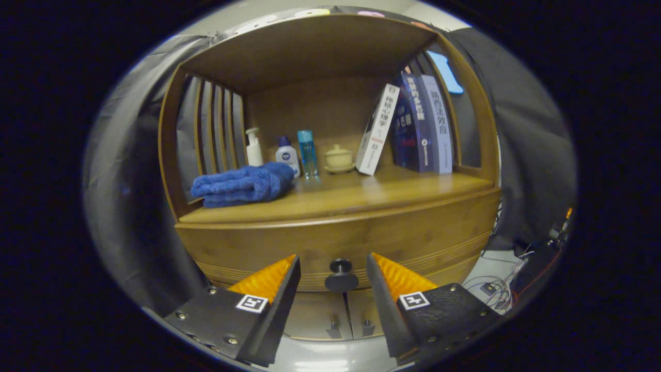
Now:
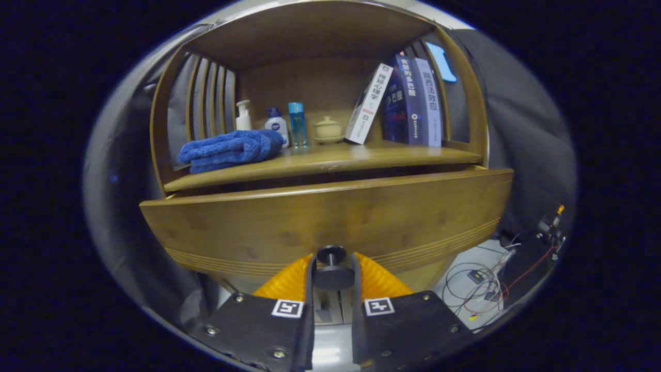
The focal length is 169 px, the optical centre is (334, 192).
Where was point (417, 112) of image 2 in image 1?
[427, 137]
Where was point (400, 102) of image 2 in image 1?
[410, 126]
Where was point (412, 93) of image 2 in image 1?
[421, 116]
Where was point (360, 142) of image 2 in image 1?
[371, 173]
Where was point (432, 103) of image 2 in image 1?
[442, 126]
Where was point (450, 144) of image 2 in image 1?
[461, 169]
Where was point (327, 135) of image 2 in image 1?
[338, 165]
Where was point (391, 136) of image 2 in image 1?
[401, 161]
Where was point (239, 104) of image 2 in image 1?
[249, 132]
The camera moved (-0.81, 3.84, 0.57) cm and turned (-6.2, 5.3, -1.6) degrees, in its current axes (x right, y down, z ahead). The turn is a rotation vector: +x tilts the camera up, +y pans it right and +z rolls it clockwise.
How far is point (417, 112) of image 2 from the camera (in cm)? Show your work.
In image 1: (427, 137)
Lens distortion: too large to triangulate
Depth by eye ≈ 29.0 cm
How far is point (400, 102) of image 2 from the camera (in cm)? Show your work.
In image 1: (410, 126)
Lens distortion: too large to triangulate
Depth by eye ≈ 30.6 cm
